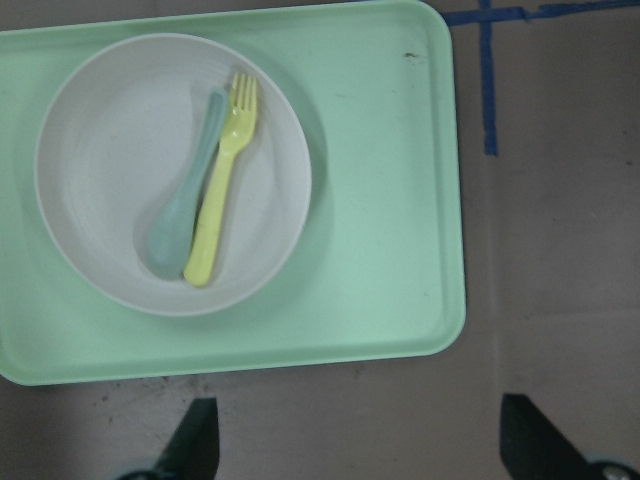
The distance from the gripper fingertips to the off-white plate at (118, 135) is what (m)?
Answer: 0.288 m
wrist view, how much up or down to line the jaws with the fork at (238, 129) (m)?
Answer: up by 0.118 m
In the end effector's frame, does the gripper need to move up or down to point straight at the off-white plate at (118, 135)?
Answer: up
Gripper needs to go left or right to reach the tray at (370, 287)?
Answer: right
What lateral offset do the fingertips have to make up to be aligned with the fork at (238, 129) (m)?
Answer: left by 0.074 m
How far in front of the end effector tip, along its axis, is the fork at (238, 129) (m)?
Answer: 0.198 m
